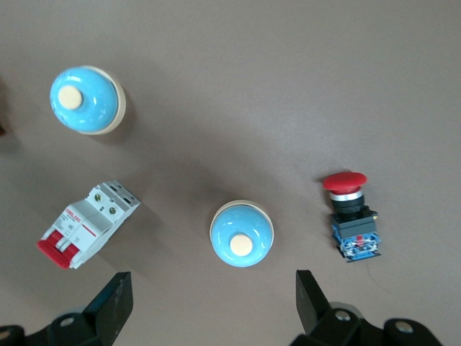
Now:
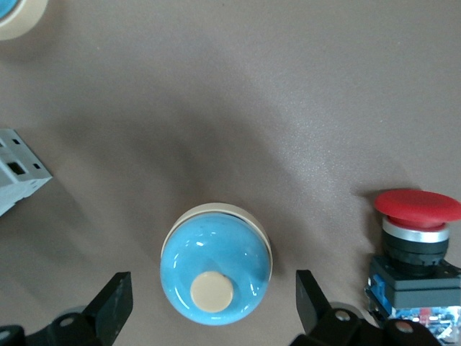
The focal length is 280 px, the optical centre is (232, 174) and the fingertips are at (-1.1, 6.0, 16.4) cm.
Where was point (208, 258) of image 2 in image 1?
[236, 229]
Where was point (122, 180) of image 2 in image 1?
[180, 197]
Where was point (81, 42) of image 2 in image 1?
[146, 126]
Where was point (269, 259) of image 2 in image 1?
[270, 226]
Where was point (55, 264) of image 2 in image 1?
[150, 253]
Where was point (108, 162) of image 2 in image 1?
[170, 188]
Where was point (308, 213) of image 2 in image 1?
[289, 196]
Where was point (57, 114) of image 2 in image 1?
[138, 167]
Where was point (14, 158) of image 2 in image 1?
[123, 195]
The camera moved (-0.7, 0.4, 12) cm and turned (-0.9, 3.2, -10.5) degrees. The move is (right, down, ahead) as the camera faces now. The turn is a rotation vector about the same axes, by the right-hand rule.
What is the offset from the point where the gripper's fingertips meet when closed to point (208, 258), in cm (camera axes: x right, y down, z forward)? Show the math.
Same point in image 1: (236, 229)
Lens distortion: small
Without the rotation = (236, 229) rotated by (0.9, -3.2, 10.5) degrees = (211, 223)
Disparity in y = 223 - 258 = -35 px
Pixels from centre = 223 - 174 = 49 px
Depth = (focal length × move down - pixels from centre × move ahead) / disparity = (280 × 0.4 - 49 × 12) / (-35) = (112 - 588) / (-35) = -476 / (-35) = 13.6 cm
Right of the camera = (x - centre x) × depth / focal length = (208 - 232) × 13.6 / 280 = -1.2 cm
Down from the camera = (y - centre y) × depth / focal length = (258 - 174) × 13.6 / 280 = 4.1 cm
From the fingertips = (right, down, depth) - fingertips = (-1.2, 4.1, 13.6) - (-1.1, 6.0, 16.4) = (-0.1, -1.9, -2.8) cm
Between the fingers? no
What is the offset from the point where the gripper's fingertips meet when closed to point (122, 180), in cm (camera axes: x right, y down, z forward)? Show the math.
Same point in image 1: (180, 197)
Lens distortion: small
Without the rotation = (180, 197) rotated by (0.9, -3.2, 10.5) degrees = (161, 181)
Disparity in x = 161 - 122 = 39 px
Pixels from centre = 161 - 232 = -71 px
Depth = (focal length × move right - pixels from centre × move ahead) / disparity = (280 × (-0.7) - (-71) × 12) / 39 = (-196 - (-852)) / 39 = 656 / 39 = 16.8 cm
Right of the camera = (x - centre x) × depth / focal length = (122 - 232) × 16.8 / 280 = -6.6 cm
Down from the camera = (y - centre y) × depth / focal length = (180 - 174) × 16.8 / 280 = 0.4 cm
From the fingertips = (right, down, depth) - fingertips = (-6.6, 0.4, 16.8) - (-1.1, 6.0, 16.4) = (-5.5, -5.6, 0.4) cm
Between the fingers? no
